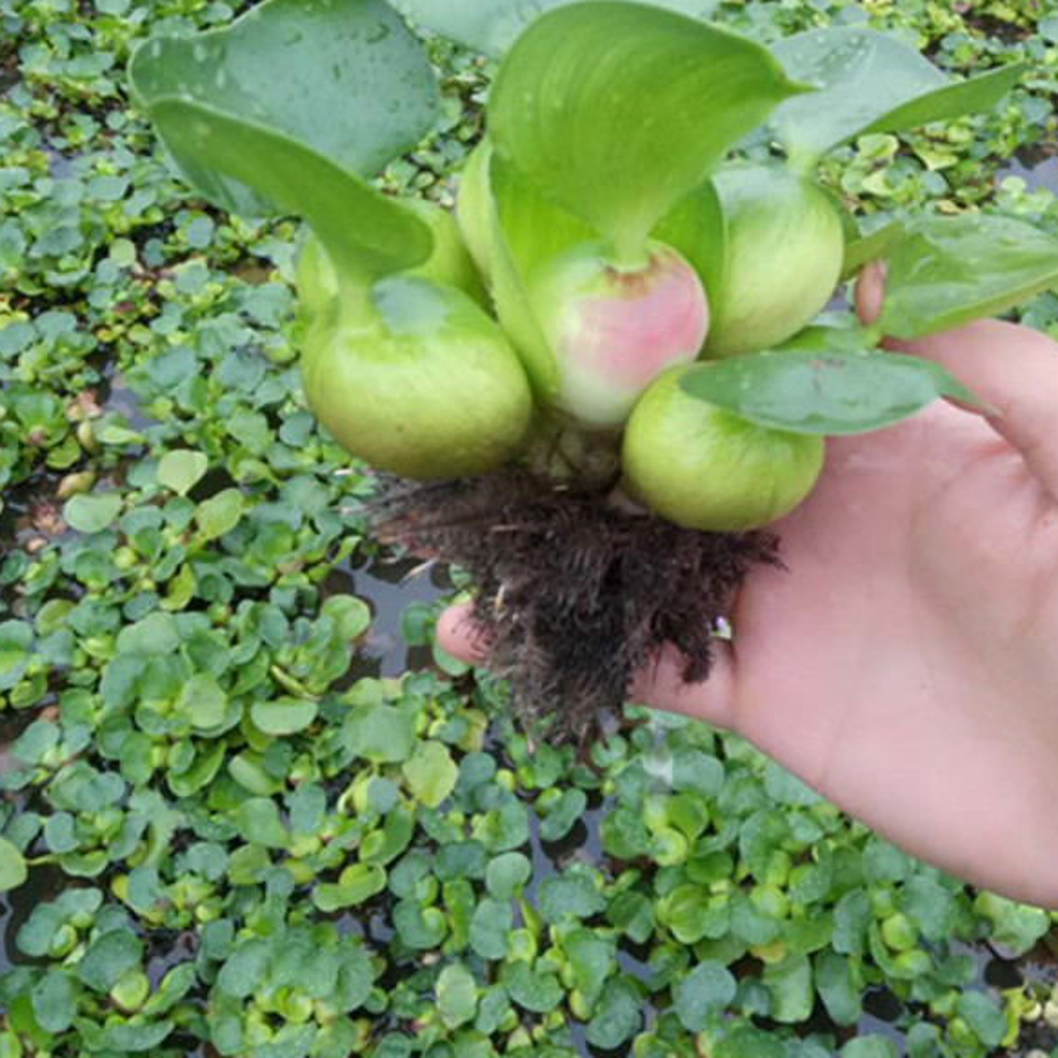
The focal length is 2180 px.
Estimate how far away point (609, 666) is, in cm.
42.3
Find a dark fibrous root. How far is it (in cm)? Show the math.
Position in the image: (569, 586)
Endpoints: (369, 509), (711, 633)
Size in the image = √((711 - 369)² + (633 - 509)²) = 364 px
Actual size ≈ 6.9 cm
Distance from the camera = focal length · actual size / size in the image = 2180 · 6.9 / 364 = 41.3 cm
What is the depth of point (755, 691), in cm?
46.2
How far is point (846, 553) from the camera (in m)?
0.458
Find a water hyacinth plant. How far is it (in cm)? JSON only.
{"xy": [582, 253], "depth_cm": 37.8}
